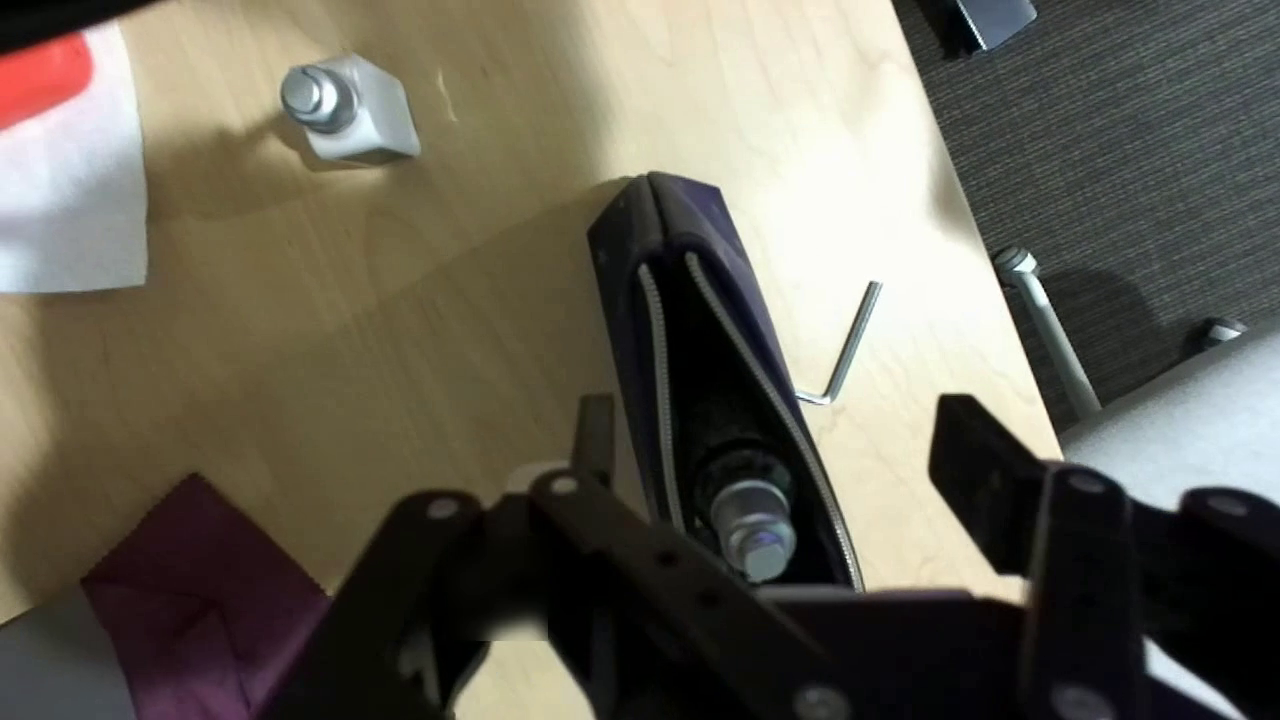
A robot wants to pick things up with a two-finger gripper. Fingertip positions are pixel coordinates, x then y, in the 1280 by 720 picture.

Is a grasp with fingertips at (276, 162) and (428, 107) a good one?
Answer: Yes

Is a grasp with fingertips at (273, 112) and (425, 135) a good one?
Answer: Yes

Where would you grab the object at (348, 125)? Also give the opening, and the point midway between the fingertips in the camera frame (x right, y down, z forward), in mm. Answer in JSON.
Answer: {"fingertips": [[258, 107], [437, 112]], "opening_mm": 60, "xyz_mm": [-101, -86, 250]}

